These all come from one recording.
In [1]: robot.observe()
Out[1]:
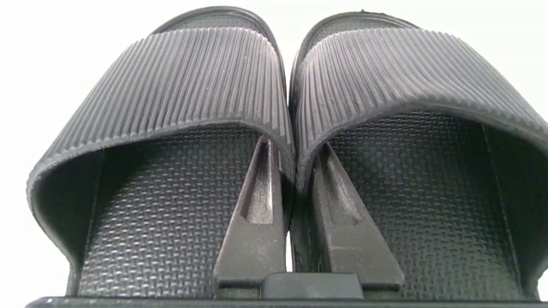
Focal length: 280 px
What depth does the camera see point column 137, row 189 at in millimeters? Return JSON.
{"estimate_mm": 173}

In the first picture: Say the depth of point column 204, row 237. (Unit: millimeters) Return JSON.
{"estimate_mm": 157}

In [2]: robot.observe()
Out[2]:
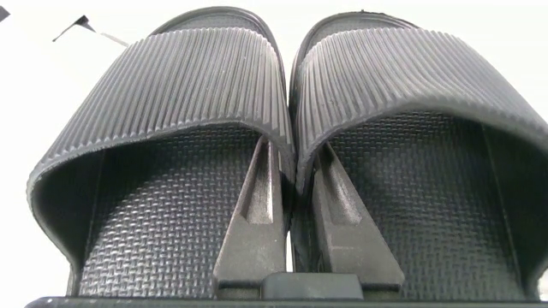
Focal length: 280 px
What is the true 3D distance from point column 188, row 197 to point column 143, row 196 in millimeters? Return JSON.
{"estimate_mm": 28}

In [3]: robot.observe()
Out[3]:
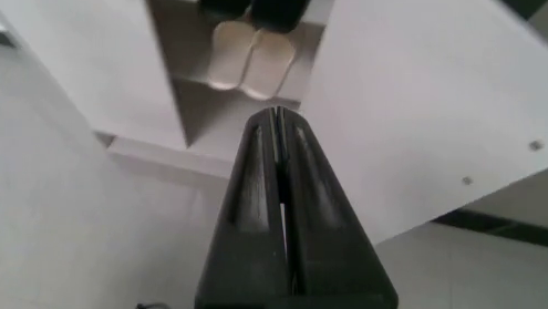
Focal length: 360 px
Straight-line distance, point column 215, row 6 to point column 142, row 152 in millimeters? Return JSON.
{"estimate_mm": 525}

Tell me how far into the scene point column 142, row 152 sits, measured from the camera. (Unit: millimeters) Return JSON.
{"estimate_mm": 929}

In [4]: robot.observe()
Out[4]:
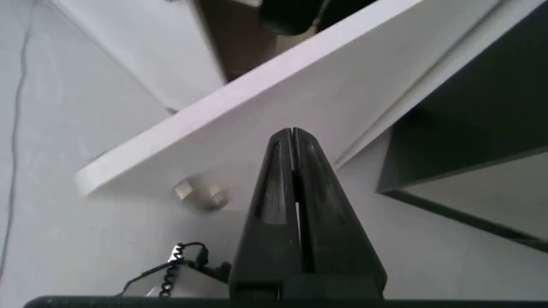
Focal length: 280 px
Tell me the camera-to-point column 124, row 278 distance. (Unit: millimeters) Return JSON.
{"estimate_mm": 809}

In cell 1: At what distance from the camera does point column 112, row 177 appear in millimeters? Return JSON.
{"estimate_mm": 175}

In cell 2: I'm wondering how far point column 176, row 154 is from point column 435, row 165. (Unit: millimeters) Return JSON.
{"estimate_mm": 162}

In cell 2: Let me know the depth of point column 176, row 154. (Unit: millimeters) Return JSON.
{"estimate_mm": 177}

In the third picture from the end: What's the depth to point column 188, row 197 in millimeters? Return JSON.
{"estimate_mm": 166}

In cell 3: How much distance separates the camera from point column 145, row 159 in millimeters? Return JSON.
{"estimate_mm": 938}

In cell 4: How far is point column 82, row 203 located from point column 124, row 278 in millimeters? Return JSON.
{"estimate_mm": 267}

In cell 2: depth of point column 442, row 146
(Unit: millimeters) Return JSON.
{"estimate_mm": 175}

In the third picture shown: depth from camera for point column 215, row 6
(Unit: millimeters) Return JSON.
{"estimate_mm": 527}

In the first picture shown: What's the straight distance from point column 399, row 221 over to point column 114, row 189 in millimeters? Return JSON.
{"estimate_mm": 175}

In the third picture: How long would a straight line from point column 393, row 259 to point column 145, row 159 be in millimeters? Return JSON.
{"estimate_mm": 701}

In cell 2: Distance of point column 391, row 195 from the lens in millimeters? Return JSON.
{"estimate_mm": 165}

